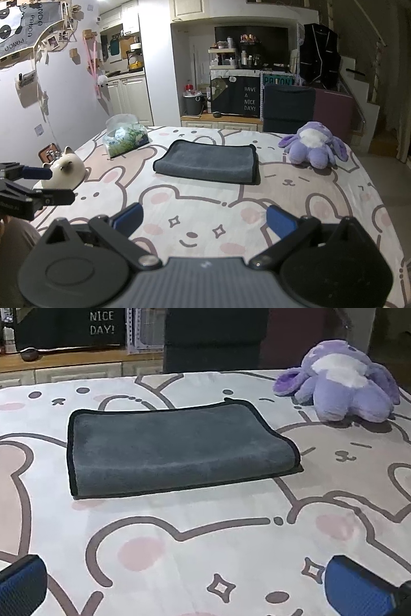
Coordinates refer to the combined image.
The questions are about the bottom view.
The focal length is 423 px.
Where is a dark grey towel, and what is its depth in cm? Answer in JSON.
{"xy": [176, 447], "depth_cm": 57.2}
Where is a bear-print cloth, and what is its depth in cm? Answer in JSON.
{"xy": [131, 557], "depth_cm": 42.1}
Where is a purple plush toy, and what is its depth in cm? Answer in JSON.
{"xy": [342, 382], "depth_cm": 67.2}
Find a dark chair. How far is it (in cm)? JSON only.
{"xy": [215, 320], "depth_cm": 138.0}
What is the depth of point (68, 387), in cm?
73.9
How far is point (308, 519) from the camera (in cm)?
48.2
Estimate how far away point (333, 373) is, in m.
0.699
